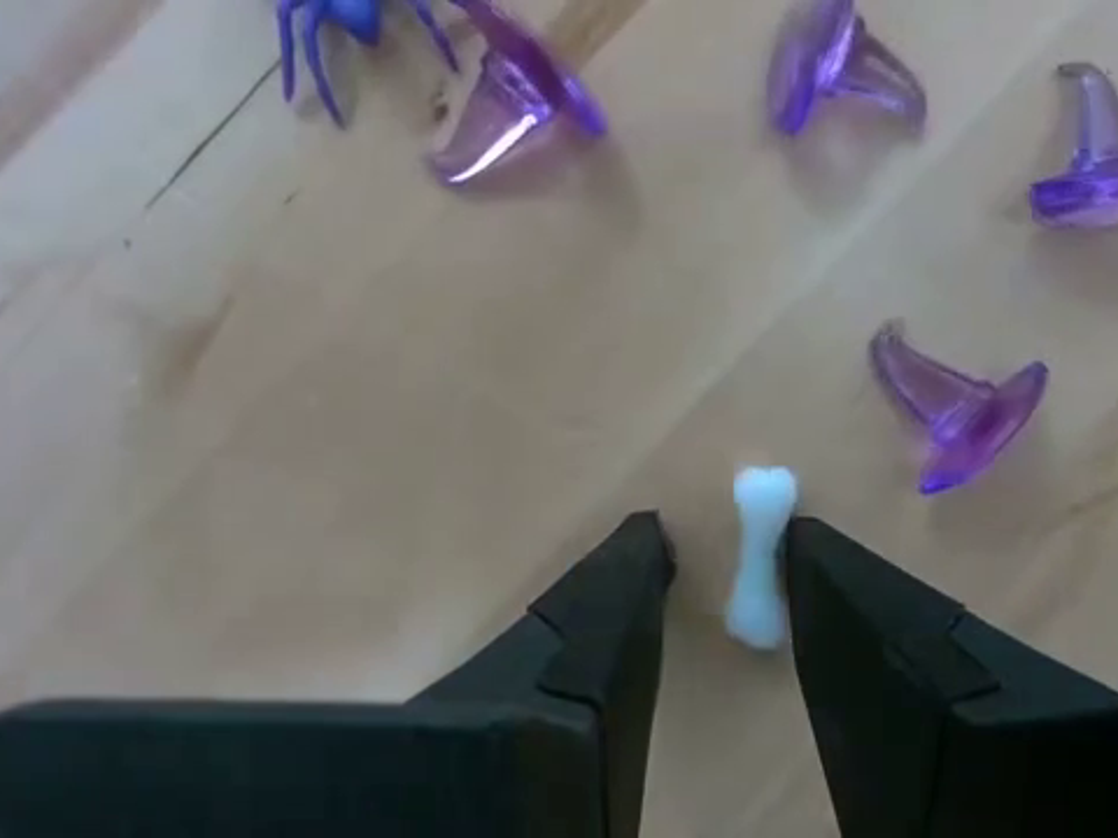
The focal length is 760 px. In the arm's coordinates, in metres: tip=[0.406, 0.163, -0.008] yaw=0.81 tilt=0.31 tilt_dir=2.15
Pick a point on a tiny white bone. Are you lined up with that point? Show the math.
Tiny white bone: at (758, 559)
Where the gripper would land: (733, 556)
Offset right in the image ≈ 0.004 m
Offset up in the image ≈ 0.000 m
Image right, in the arm's axes = (cos(yaw), sin(yaw)) = (cos(0.81), sin(0.81)) = (0.689, 0.724)
Image up, in the arm's axes = (-sin(yaw), cos(yaw)) = (-0.724, 0.689)
Move = offset right × image right + offset up × image up = 0.004 × (0.689, 0.724) + 0.000 × (-0.724, 0.689) = (0.003, 0.003) m
Target = tip + move = (0.406, 0.163) + (0.003, 0.003) = (0.409, 0.166) m
Length of the move = √(0.003² + 0.003²) = 0.004 m
Lined up (within 0.02 m)? 0.004 < 0.02, so yes
